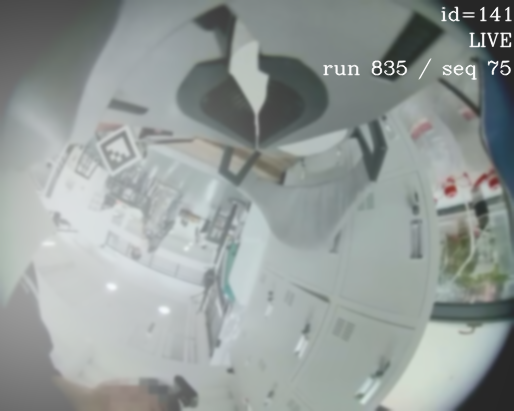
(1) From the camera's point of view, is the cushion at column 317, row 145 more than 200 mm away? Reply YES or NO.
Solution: YES
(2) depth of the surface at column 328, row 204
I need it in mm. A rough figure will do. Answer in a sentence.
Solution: Along the camera's viewing axis, the surface at column 328, row 204 is 430 mm out.
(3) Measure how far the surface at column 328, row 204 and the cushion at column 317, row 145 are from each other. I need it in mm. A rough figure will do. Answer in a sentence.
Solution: The Euclidean distance from the surface at column 328, row 204 to the cushion at column 317, row 145 measures 226 mm.
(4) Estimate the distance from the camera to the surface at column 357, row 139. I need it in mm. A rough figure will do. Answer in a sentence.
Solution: The range from the camera to the surface at column 357, row 139 is 315 mm.
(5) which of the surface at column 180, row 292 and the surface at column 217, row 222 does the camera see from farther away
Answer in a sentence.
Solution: Of the two, the surface at column 180, row 292 and the surface at column 217, row 222, the farther is the surface at column 180, row 292.
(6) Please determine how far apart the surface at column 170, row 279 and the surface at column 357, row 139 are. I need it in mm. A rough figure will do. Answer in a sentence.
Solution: Measured in 3D, the distance from the surface at column 170, row 279 to the surface at column 357, row 139 is 6990 mm.
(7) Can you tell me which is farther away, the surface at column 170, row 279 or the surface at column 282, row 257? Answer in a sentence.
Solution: Given the surface at column 170, row 279 and the surface at column 282, row 257, the farther one from the lens is the surface at column 170, row 279.
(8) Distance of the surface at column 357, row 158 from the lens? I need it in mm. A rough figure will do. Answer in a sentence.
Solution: Measured from the camera, the surface at column 357, row 158 is 461 mm away.
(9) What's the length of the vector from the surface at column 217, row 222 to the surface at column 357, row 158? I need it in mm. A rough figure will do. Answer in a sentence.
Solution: Going straight from the surface at column 217, row 222 to the surface at column 357, row 158 covers 2500 mm.
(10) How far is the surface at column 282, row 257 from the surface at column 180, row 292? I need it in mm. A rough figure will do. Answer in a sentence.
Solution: From the surface at column 282, row 257 to the surface at column 180, row 292 it is 6416 mm.
